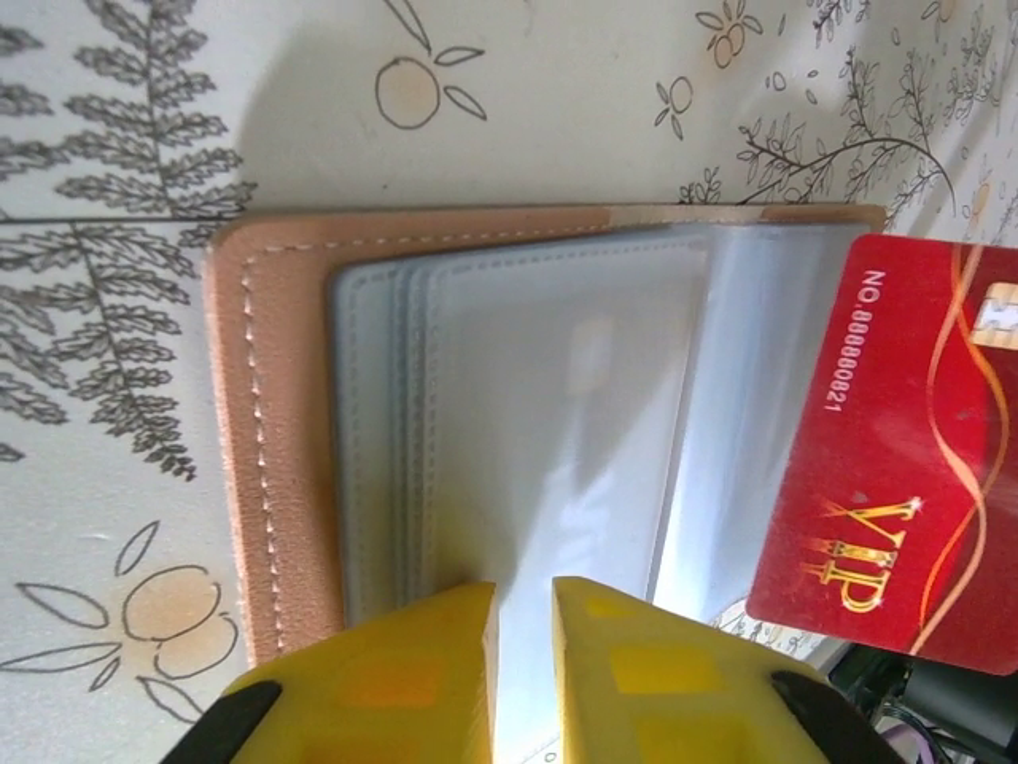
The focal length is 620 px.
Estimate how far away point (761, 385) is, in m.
0.139
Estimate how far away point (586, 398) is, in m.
0.098
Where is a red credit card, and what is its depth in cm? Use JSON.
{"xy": [893, 548], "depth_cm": 12.6}
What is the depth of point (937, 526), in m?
0.122
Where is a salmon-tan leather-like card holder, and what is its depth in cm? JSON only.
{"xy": [271, 266], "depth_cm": 6.4}
